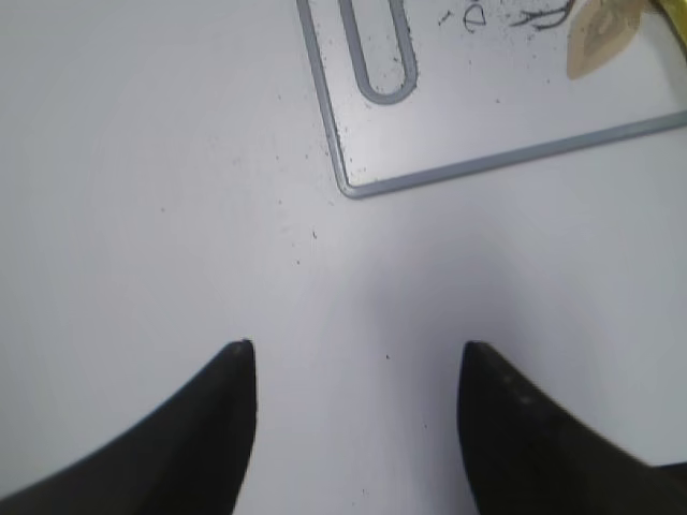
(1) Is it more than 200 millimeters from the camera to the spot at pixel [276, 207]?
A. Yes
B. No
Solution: A. Yes
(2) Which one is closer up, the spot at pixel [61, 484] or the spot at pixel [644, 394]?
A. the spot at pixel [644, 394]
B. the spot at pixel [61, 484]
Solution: B. the spot at pixel [61, 484]
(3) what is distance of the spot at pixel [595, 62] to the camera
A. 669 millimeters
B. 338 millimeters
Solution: B. 338 millimeters
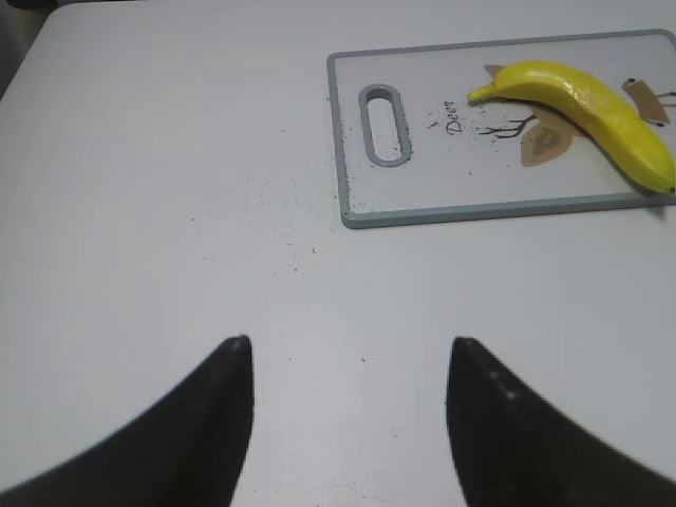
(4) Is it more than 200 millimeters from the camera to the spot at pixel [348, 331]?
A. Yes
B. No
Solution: A. Yes
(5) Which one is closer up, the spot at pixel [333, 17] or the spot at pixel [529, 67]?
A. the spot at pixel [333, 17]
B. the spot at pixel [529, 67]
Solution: B. the spot at pixel [529, 67]
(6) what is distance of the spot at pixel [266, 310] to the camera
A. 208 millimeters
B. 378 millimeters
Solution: B. 378 millimeters
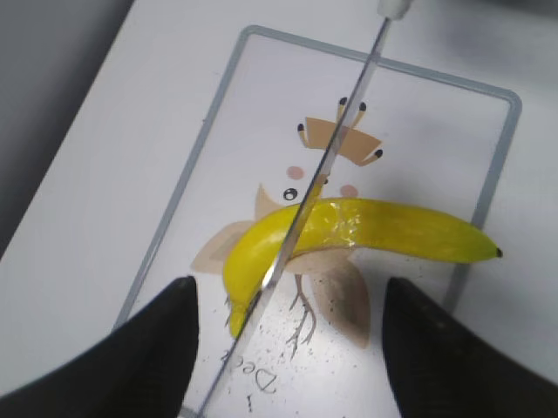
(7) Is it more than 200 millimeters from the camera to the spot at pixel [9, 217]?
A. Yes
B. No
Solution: A. Yes
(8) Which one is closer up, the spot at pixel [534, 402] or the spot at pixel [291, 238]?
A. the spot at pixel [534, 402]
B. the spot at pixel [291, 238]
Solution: A. the spot at pixel [534, 402]
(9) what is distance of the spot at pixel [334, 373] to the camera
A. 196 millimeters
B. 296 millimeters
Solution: B. 296 millimeters
